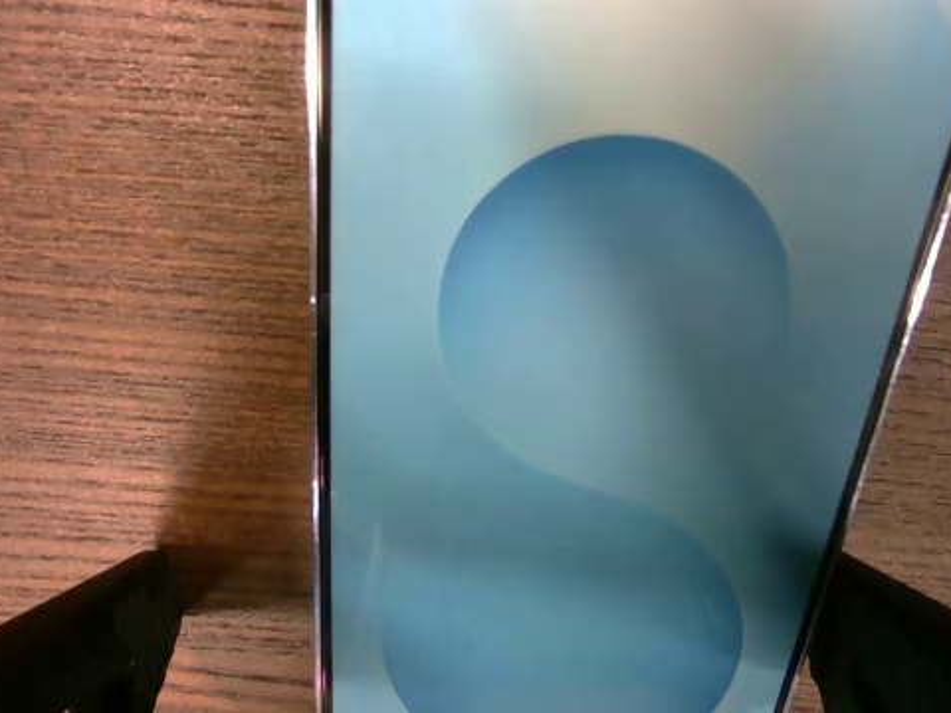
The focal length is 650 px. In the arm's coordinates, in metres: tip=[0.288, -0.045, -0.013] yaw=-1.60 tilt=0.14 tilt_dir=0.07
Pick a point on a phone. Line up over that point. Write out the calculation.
Phone: at (636, 181)
Where the gripper would land: (488, 584)
Offset right in the picture ≈ 0.016 m
Offset up in the picture ≈ 0.059 m
Picture right, in the arm's axes = (cos(yaw), sin(yaw)) = (cos(-1.60), sin(-1.60)) = (-0.029, -1.000)
Picture up, in the arm's axes = (-sin(yaw), cos(yaw)) = (1.000, -0.029)
Move = offset right × picture right + offset up × picture up = 0.016 × (-0.029, -1.000) + 0.059 × (1.000, -0.029) = (0.059, -0.018) m
Goal = tip + move = (0.288, -0.045) + (0.059, -0.018) = (0.347, -0.063) m
Length of the move = √(0.059² + (-0.018)²) = 0.062 m
Lined up to begin with (within 0.02 m)? 0.062 ≥ 0.02, so no
